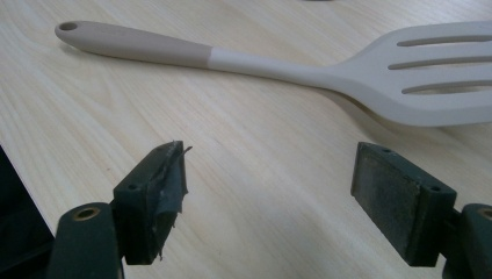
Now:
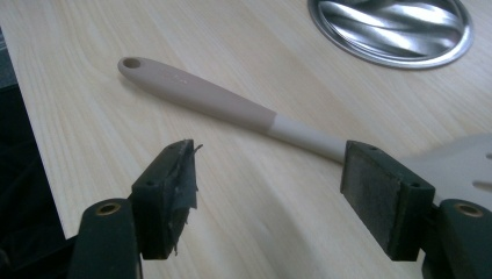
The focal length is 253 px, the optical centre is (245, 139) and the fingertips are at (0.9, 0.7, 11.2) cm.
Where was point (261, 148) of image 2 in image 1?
[205, 81]
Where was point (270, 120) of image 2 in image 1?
[208, 53]
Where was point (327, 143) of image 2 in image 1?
[265, 64]
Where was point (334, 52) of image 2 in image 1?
out of view
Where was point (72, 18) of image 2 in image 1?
[2, 1]
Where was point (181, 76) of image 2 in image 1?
[117, 30]
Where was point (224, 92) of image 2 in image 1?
[162, 37]
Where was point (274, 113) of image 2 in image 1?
[210, 47]
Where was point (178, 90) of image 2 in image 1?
[117, 42]
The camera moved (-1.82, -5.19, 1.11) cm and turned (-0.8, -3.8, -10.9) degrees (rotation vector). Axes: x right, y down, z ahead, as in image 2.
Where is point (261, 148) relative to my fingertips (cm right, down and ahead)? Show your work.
Match in image 1: (205, 81)
Lens distortion: small
Corrected for the turn = (205, 81) rotated by (0.8, 3.8, 10.9) degrees = (234, 73)
Shift in y = 73 − 148 = -75 px
Pixels from centre = 73 − 139 = -66 px
Depth = (focal length × move down − pixels from centre × move ahead) ÷ shift = (253 × (-5.19) − (-66) × 1.11) ÷ (-75) = (-1313.07 − (-73.26)) ÷ (-75) = -1239.81 ÷ (-75) = 16.5 cm
Right of the camera = (x − centre x) × depth ÷ focal length = (261 − 245) × 16.5 ÷ 253 = 1.0 cm
Down from the camera = (y − centre y) × depth ÷ focal length = (148 − 139) × 16.5 ÷ 253 = 0.6 cm
From the fingertips = (right, down, depth) − fingertips = (1.0, 0.6, 16.5) − (0.9, 0.7, 11.2) = (0.1, -0.1, 5.3) cm
Between the fingers? no
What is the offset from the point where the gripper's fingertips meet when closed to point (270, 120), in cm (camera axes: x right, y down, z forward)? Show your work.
Match in image 1: (208, 53)
Lens distortion: small
Corrected for the turn = (208, 53) rotated by (0.8, 3.8, 10.9) degrees = (242, 46)
Shift in y = 46 − 120 = -74 px
Pixels from centre = 46 − 139 = -93 px
Depth = (focal length × move down − pixels from centre × move ahead) ÷ shift = (253 × (-5.19) − (-93) × 1.11) ÷ (-74) = (-1313.07 − (-103.23)) ÷ (-74) = -1209.84 ÷ (-74) = 16.3 cm
Right of the camera = (x − centre x) × depth ÷ focal length = (270 − 245) × 16.3 ÷ 253 = 1.6 cm
Down from the camera = (y − centre y) × depth ÷ focal length = (120 − 139) × 16.3 ÷ 253 = -1.2 cm
From the fingertips = (right, down, depth) − fingertips = (1.6, -1.2, 16.3) − (0.9, 0.7, 11.2) = (0.7, -1.9, 5.1) cm
Between the fingers? no
